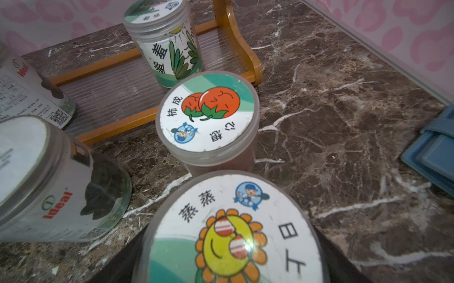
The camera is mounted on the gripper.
Where does the fruit-lid jar @ (158,24) lie vertically with respect to the gripper's line of approach, according to the wrist camera? (Unit: mm) Format: JSON Positive means up. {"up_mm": 120}
Check whether the fruit-lid jar @ (158,24) lies right of the TCP. Format: JSON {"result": false}
How far ahead along the tool axis is the fruit-lid jar @ (158,24) from the TCP? (Unit: mm) Format: JSON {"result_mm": 157}
